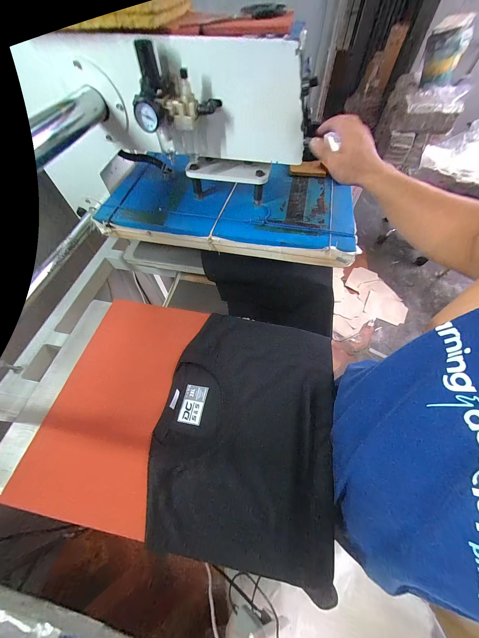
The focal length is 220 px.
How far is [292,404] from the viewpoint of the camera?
43.1 cm

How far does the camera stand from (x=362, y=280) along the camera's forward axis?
1.762m

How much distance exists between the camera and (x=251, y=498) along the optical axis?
0.341 m

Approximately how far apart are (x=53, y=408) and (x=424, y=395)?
0.564m

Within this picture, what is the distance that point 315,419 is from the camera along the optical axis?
16.53 inches

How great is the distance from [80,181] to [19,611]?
89.7 centimetres

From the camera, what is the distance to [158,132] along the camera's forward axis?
16.44 inches

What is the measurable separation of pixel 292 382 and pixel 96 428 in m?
0.374

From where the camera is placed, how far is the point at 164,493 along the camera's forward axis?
0.339 meters

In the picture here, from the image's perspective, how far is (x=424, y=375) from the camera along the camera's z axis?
21.4cm

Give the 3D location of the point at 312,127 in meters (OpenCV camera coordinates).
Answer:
(0.156, -0.410, 0.474)

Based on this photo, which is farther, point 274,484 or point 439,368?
point 274,484

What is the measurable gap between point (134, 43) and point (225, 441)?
0.633 m

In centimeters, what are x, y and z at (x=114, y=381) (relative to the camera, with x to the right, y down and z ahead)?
(-24.7, 12.3, 43.7)

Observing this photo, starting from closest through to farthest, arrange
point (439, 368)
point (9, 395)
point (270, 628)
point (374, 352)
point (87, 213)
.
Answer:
point (439, 368) → point (270, 628) → point (9, 395) → point (87, 213) → point (374, 352)

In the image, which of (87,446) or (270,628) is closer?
(87,446)

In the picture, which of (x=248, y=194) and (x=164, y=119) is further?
(x=248, y=194)

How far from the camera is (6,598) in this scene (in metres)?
0.401

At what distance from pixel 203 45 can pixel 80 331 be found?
586 millimetres

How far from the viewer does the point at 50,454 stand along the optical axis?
1.242ft

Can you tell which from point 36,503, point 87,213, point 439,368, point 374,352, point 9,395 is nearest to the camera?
point 439,368

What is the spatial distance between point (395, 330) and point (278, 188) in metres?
1.507

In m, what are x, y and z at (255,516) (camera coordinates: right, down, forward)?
(0.024, 0.296, 0.331)
